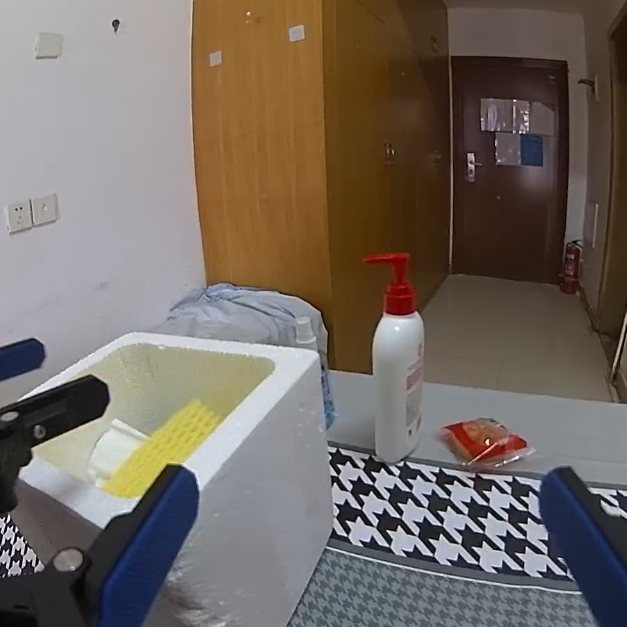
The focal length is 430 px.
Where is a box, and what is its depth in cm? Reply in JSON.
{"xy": [255, 500], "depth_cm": 19.8}
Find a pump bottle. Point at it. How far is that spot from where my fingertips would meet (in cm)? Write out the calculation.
Where the fingertips would meet: pixel (371, 465), depth ≈ 12.9 cm
Pump bottle: pixel (397, 369), depth ≈ 36.9 cm
Forward = object depth − fingertip depth = 36.9 − 12.9 = 24.0 cm
Right of the fingertips ≈ 2.5 cm
Down from the fingertips ≈ -1.8 cm
Distance = √(forward² + right² + down²) = √(24.0² + 2.5² + (-1.8)²) = 24.2 cm
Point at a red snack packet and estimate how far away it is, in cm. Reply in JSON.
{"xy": [482, 441], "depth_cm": 39.9}
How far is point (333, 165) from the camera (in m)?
1.39
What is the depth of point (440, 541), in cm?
31.7
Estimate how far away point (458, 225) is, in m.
3.69
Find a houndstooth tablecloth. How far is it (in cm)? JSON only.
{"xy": [472, 570], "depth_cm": 28.7}
